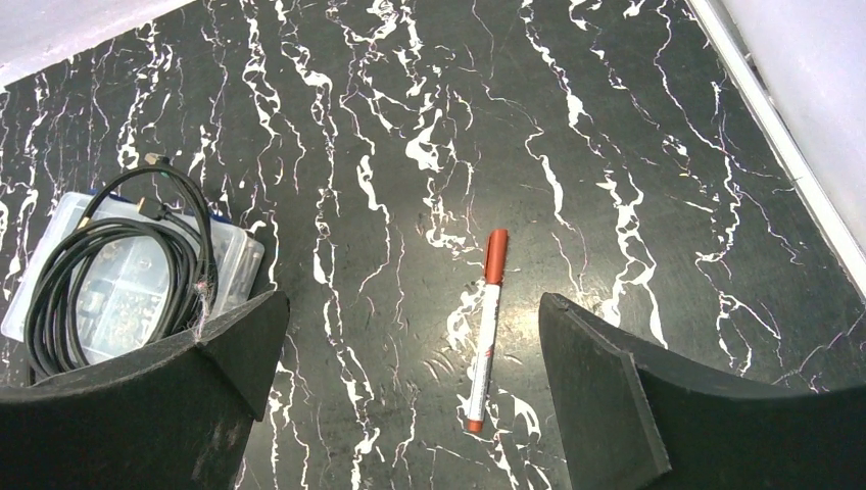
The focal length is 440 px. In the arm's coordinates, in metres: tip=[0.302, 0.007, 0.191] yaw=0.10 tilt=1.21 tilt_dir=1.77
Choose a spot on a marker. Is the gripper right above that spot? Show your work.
Marker: at (486, 326)
Going straight down, the gripper lands at: (487, 349)
Offset right in the picture ≈ 0.001 m
Offset up in the picture ≈ 0.017 m
Picture right, in the arm's axes = (cos(yaw), sin(yaw)) = (cos(0.10), sin(0.10)) = (0.995, 0.100)
Picture up, in the arm's axes = (-sin(yaw), cos(yaw)) = (-0.100, 0.995)
Move = offset right · picture right + offset up · picture up = 0.001 · (0.995, 0.100) + 0.017 · (-0.100, 0.995) = (-0.001, 0.017) m
Goal = tip + move = (0.302, 0.007) + (-0.001, 0.017) = (0.301, 0.024) m
Distance to move = √((-0.001)² + 0.017²) = 0.017 m
Lined up (within 0.02 m)? 0.017 < 0.02, so yes
